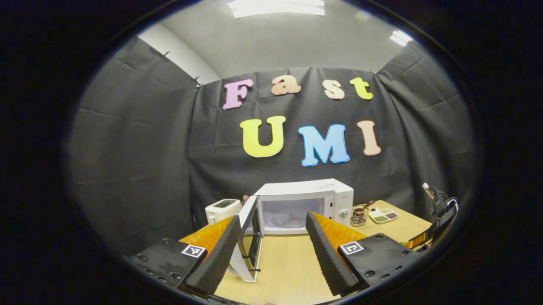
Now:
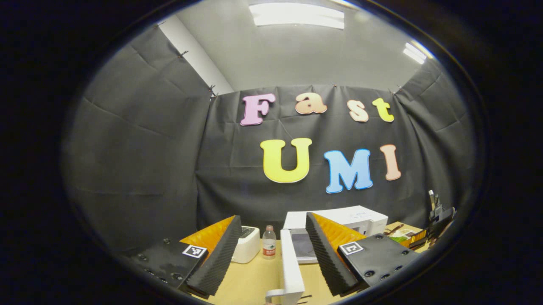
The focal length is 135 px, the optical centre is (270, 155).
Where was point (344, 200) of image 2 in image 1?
[320, 173]
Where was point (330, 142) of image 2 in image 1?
[304, 118]
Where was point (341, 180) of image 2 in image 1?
[316, 153]
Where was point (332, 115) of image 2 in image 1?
[307, 94]
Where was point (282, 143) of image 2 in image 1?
[259, 122]
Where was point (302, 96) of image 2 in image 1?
[278, 79]
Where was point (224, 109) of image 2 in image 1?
[208, 96]
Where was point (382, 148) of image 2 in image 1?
[358, 124]
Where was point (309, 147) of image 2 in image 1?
[283, 123]
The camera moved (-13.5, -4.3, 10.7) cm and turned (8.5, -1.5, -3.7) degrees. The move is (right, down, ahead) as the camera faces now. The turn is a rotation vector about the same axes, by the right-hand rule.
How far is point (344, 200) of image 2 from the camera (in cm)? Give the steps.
Match in image 1: (320, 173)
Lens distortion: too large to triangulate
Depth ~ 78.4 cm
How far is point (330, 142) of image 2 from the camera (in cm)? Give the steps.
Match in image 1: (304, 118)
Lens distortion: too large to triangulate
Depth ~ 92.4 cm
